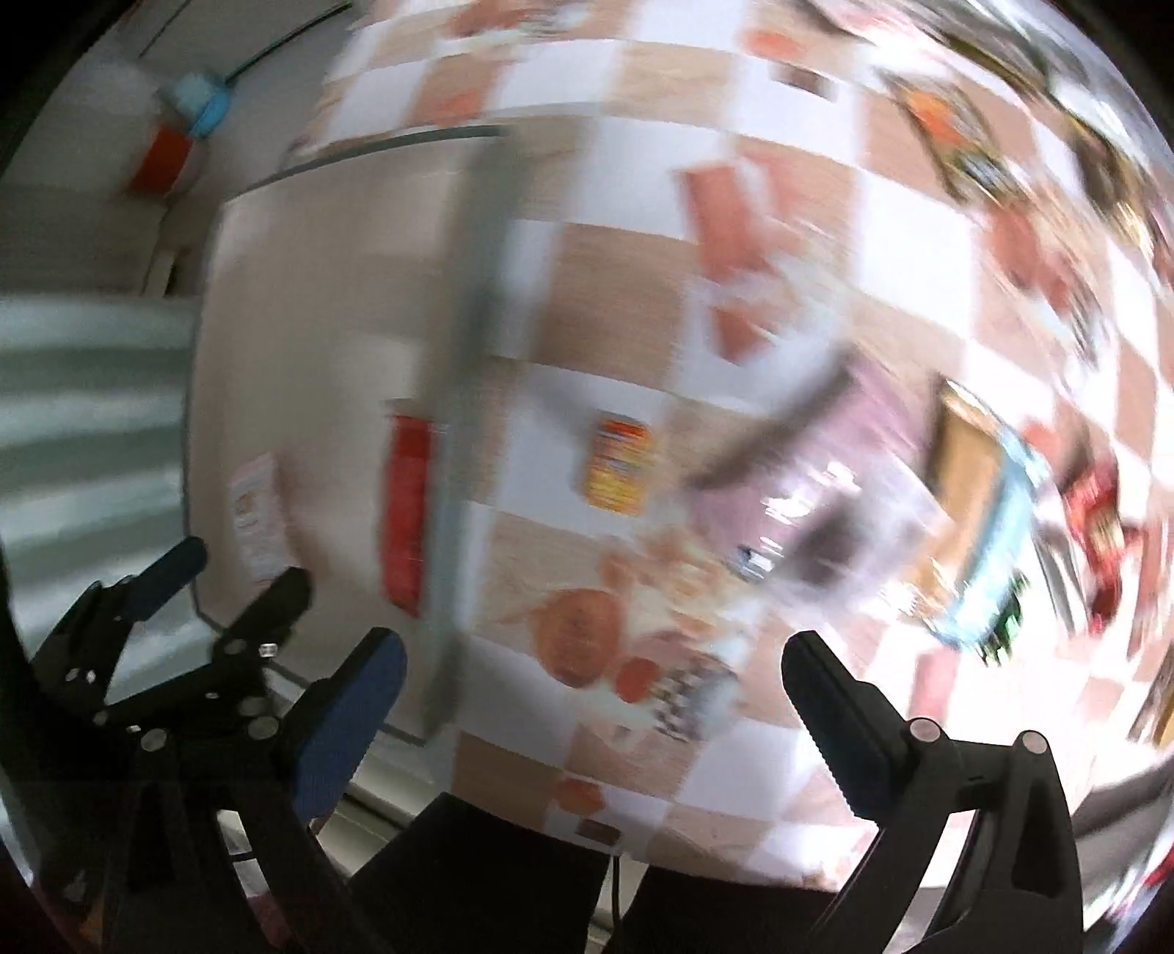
### If I drag the small orange packet at x=616, y=461 straight toward the red packet at x=408, y=514, which way does it move in the image, right or left?
A. left
B. right
A. left

### Which of the two gets the smaller horizontal pixel coordinate, the red packet at x=408, y=514 or the small orange packet at x=616, y=461?
A. the red packet
B. the small orange packet
A. the red packet

